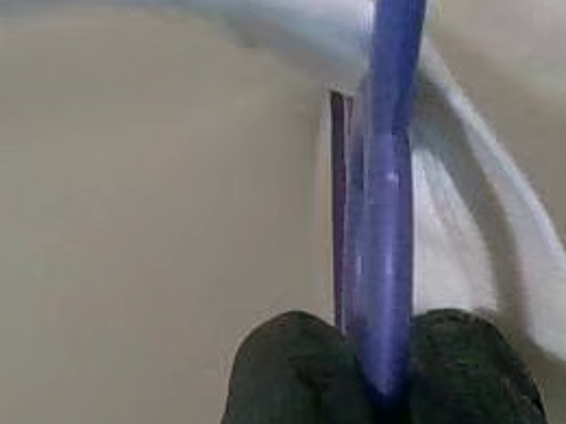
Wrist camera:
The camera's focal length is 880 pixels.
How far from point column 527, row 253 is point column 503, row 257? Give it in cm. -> roughly 0.3cm
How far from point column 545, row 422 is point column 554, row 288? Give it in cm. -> roughly 3.1cm
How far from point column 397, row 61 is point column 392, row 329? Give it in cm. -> roughly 2.6cm
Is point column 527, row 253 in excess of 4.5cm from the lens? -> Yes.
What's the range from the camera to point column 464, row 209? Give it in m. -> It's 0.101m away.
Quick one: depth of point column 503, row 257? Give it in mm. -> Depth: 102mm.
